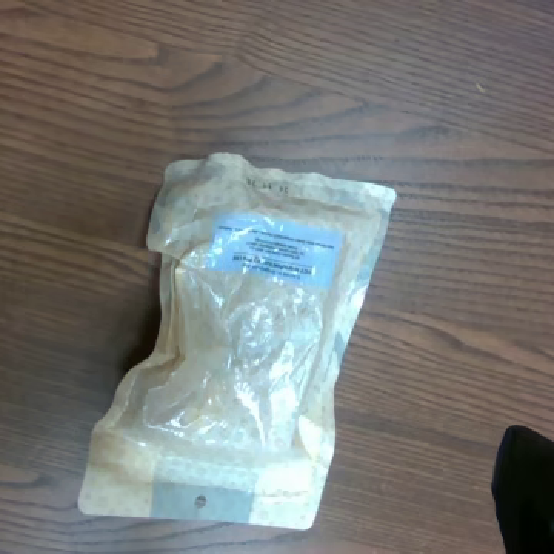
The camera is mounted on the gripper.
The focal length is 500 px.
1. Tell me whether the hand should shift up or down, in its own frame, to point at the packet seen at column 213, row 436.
down
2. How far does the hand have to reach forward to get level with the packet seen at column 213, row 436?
15.2 centimetres
